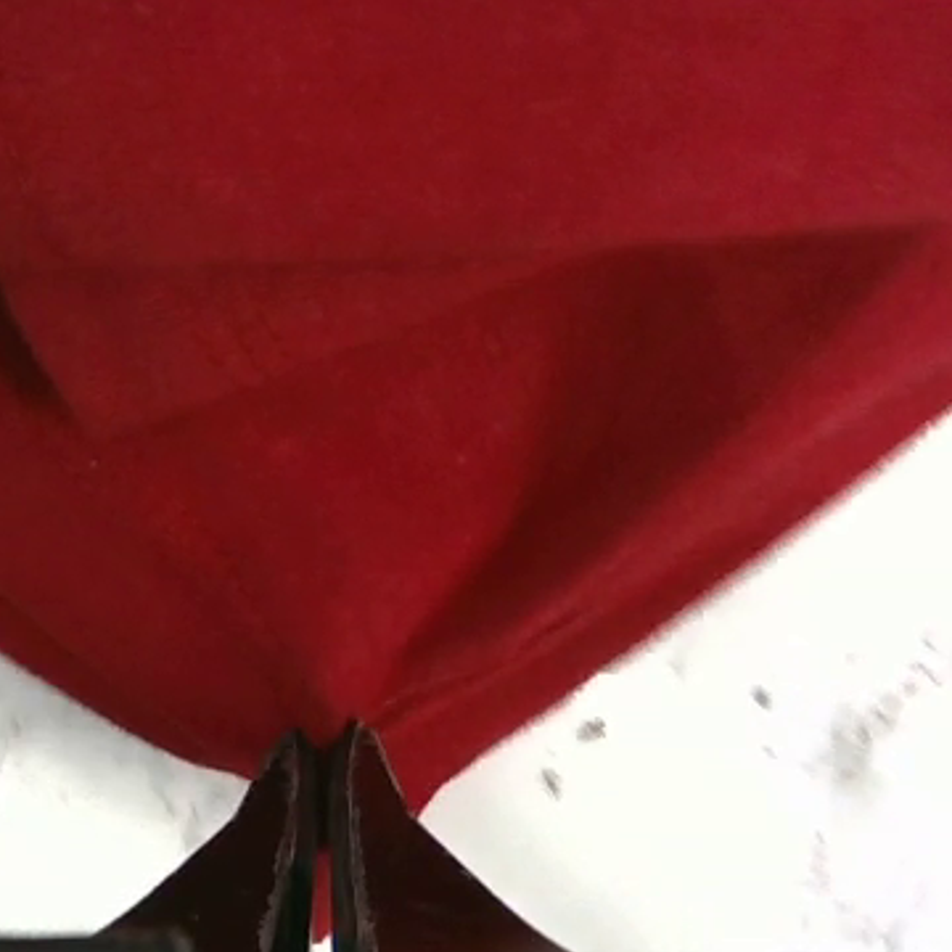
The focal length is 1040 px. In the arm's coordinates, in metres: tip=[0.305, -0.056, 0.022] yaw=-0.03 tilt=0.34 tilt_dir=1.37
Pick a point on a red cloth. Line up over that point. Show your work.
Red cloth: at (313, 358)
Going straight down, the gripper lands at: (322, 719)
Error right in the image ≈ -0.001 m
Error up in the image ≈ 0.056 m
Image right, in the arm's axes = (cos(yaw), sin(yaw)) = (cos(-0.03), sin(-0.03)) = (1.000, -0.030)
Image up, in the arm's axes = (-sin(yaw), cos(yaw)) = (0.030, 1.000)
Move = error right × image right + error up × image up = -0.001 × (1.000, -0.030) + 0.056 × (0.030, 1.000) = (0.001, 0.056) m
Goal = tip + move = (0.305, -0.056) + (0.001, 0.056) = (0.306, 0.000) m
Length of the move = √(0.001² + 0.056²) = 0.056 m
Already lined up (within 0.02 m)? 0.056 ≥ 0.02, so no
